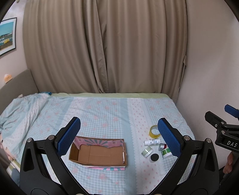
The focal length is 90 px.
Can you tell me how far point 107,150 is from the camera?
48.6cm

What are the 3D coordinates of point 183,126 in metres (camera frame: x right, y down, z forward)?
(0.540, 0.281, 0.598)

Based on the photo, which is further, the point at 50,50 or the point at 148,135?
the point at 50,50

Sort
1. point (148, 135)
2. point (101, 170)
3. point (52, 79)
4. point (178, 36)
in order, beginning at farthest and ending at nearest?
point (52, 79) > point (178, 36) > point (148, 135) > point (101, 170)

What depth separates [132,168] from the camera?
0.39 m

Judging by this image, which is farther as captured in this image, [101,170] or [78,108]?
[78,108]

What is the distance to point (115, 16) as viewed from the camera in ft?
2.07

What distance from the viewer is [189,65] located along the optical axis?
0.72m

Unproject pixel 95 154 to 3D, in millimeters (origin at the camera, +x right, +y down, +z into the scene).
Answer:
(-150, 381, 457)

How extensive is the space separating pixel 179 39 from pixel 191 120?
83.6 cm

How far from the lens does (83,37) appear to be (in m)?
0.70

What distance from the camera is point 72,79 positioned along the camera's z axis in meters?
0.94

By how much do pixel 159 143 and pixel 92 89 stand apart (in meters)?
0.88

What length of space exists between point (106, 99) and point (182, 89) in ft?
2.83

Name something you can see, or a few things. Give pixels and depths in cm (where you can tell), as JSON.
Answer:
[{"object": "open cardboard box", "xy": [98, 154], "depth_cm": 46.2}, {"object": "grey headboard", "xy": [16, 84]}, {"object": "rumpled blanket", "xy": [19, 110]}, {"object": "bed", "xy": [104, 113], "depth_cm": 76.5}]

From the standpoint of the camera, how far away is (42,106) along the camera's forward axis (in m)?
0.77

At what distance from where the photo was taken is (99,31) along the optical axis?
0.71 meters

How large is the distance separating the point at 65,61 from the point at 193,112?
4.645 ft
